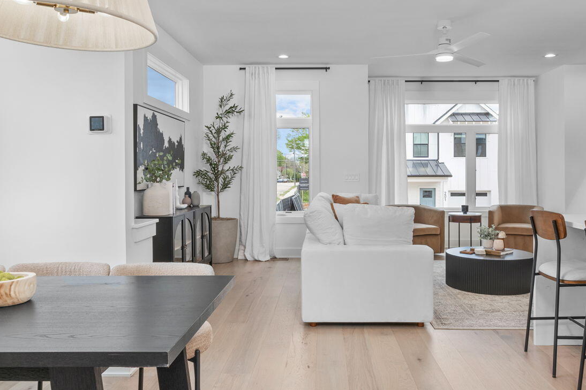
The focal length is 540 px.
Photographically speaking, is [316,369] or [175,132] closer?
[316,369]

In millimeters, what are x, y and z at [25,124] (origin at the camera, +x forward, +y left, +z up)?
(3261, 1553, 416)

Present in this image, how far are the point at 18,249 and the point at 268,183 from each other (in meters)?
4.11

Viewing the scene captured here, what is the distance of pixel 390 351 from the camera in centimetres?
347

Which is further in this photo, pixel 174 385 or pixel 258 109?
pixel 258 109

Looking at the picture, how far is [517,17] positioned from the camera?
4.88m

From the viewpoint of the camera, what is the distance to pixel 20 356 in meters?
1.24

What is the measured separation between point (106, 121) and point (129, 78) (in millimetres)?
378

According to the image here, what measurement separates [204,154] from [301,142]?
1.32 metres

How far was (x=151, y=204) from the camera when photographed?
499cm

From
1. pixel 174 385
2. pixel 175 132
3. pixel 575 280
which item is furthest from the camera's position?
pixel 175 132

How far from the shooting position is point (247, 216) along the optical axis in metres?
7.21

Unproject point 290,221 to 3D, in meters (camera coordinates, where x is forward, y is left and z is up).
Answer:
(7.34, 0.01, -0.35)

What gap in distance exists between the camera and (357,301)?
401cm

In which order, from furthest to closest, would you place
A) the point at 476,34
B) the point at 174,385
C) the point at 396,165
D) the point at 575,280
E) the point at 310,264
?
the point at 396,165 → the point at 476,34 → the point at 310,264 → the point at 575,280 → the point at 174,385

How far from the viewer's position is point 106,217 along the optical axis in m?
3.30

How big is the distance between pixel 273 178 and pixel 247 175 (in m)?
0.35

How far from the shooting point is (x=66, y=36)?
5.50ft

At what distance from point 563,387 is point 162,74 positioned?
472cm

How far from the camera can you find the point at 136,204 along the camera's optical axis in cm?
502

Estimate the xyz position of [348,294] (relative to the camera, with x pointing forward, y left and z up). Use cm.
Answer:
(401, -42, -73)

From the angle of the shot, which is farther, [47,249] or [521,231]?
[521,231]

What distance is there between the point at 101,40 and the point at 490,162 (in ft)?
24.4
